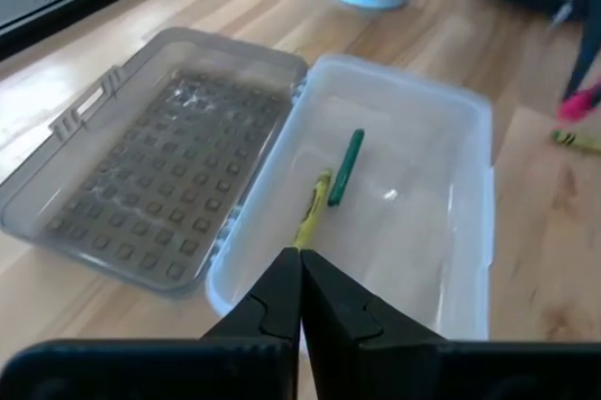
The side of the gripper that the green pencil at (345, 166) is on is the right.
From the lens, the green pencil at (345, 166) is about 26.0 centimeters away.
